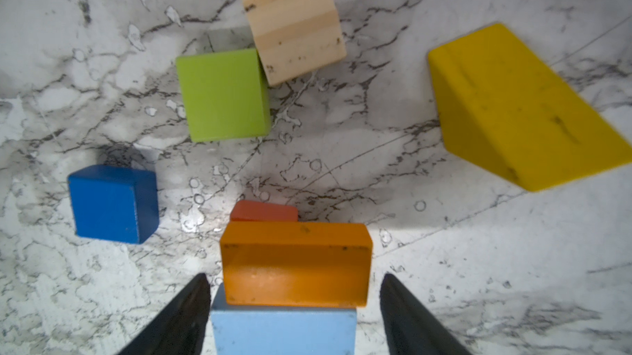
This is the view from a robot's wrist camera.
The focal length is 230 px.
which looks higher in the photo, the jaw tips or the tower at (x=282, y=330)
The jaw tips.
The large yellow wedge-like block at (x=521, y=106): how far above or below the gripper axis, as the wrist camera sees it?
2.6 inches up.
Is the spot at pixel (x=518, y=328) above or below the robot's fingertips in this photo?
Below.
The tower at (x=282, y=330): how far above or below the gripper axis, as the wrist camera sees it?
0.7 inches down.
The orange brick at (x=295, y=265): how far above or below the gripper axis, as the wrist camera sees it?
0.5 inches up.
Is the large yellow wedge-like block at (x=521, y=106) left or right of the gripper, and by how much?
2.9 inches to the right.
